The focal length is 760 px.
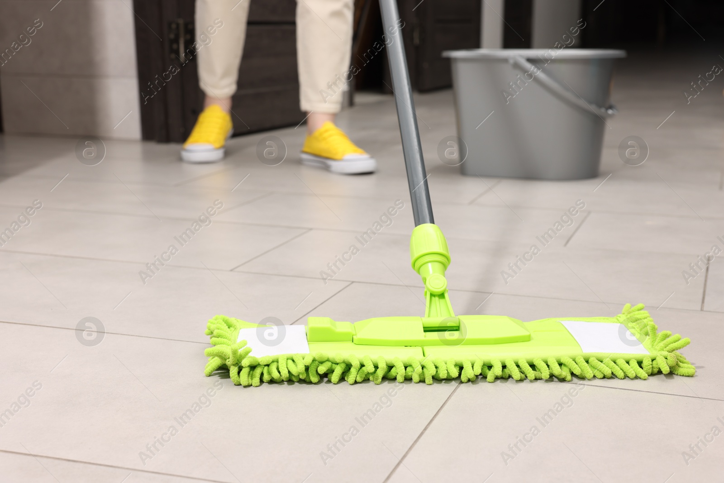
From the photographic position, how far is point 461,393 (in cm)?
70

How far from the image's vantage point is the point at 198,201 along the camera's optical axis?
5.19ft

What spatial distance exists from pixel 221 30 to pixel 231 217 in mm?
821

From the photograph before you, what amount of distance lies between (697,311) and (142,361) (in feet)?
2.13

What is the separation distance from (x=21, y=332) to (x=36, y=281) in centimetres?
21

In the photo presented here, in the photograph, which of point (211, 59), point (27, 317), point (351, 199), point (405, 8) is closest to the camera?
point (27, 317)

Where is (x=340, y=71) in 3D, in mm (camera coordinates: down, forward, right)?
(-437, 1952, -56)

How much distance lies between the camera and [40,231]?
4.33 feet

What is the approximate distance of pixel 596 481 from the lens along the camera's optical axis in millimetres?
556

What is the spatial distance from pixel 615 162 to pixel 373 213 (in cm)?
90

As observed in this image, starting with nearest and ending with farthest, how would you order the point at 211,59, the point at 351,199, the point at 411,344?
the point at 411,344 < the point at 351,199 < the point at 211,59

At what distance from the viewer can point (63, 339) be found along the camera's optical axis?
32.6 inches

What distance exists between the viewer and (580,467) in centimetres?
58

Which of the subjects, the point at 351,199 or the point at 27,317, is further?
the point at 351,199

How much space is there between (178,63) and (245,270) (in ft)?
4.75

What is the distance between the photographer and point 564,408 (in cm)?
67

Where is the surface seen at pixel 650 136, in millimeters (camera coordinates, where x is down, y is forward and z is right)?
(-338, 2457, 932)

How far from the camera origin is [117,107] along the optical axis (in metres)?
2.49

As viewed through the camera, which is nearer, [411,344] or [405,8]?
[411,344]

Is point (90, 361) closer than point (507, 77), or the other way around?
point (90, 361)

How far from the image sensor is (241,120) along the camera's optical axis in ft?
8.38

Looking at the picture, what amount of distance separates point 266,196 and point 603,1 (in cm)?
989

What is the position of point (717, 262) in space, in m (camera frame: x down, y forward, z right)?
(0.03, 1.14, 0.53)
